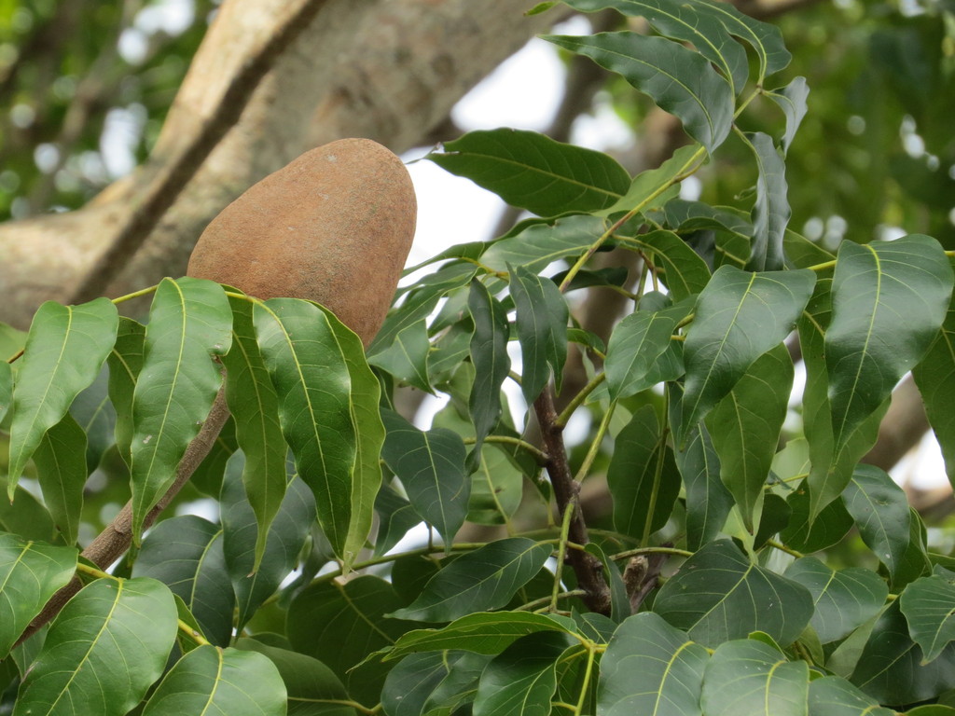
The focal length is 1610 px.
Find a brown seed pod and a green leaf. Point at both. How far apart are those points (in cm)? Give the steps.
Brown seed pod: at (319, 233), depth: about 62.9 cm
Green leaf: at (255, 422), depth: about 63.0 cm
Gap across the image: about 7.8 cm
Depth gap = 63.0 - 62.9 = 0.1 cm
Distance = sqrt(gap across the image^2 + depth gap^2) = sqrt(7.8^2 + 0.1^2) = 7.8 cm
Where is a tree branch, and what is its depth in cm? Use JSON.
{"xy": [570, 501], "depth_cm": 71.6}
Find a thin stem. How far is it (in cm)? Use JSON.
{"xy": [560, 556], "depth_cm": 67.2}
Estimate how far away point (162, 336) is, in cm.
58.6
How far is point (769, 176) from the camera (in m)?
0.686
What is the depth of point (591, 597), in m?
0.719
